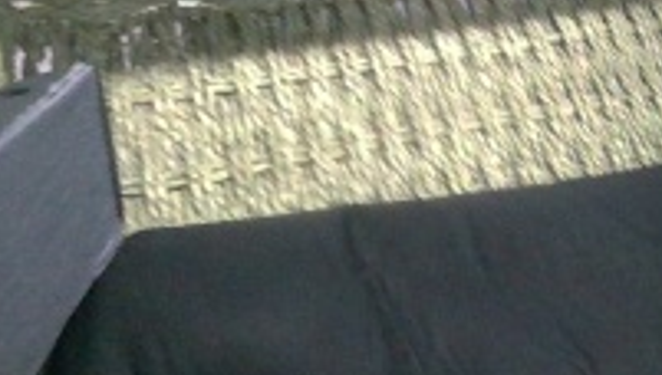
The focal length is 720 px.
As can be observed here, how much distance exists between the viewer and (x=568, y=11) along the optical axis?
0.862 feet

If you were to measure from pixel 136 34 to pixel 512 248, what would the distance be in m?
0.138

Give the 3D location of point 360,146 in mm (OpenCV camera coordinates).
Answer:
(10, -13, 231)

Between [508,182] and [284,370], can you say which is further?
[508,182]

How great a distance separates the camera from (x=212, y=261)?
190mm

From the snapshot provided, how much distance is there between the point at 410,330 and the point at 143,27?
0.431ft

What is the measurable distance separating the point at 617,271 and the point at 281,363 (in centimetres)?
10.4

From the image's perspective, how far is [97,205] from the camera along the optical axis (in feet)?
0.300

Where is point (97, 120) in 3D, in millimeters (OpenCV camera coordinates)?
(-28, -8, 90)

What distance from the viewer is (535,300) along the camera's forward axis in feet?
0.670

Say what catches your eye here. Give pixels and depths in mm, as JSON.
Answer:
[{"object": "cloth", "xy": [449, 373], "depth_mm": 190}]

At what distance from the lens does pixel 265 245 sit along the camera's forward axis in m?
0.196

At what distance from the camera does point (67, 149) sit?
8.4cm

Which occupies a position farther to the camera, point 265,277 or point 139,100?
point 139,100

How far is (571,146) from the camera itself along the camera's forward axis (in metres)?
0.240

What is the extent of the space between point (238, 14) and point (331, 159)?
0.061 metres

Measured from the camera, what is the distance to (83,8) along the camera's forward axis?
23.0 centimetres

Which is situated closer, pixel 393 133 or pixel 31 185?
pixel 31 185
